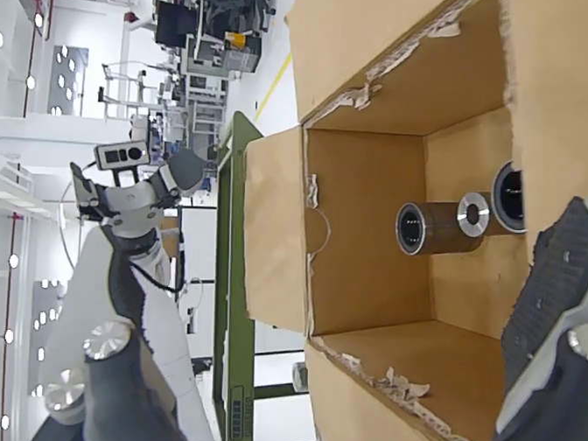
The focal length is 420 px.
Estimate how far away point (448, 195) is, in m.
0.46
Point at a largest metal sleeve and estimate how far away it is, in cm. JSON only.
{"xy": [428, 228], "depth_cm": 38.2}
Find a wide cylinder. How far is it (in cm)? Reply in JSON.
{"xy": [506, 192], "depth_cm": 29.3}
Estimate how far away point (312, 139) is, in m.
0.45
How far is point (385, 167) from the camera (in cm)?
48.0
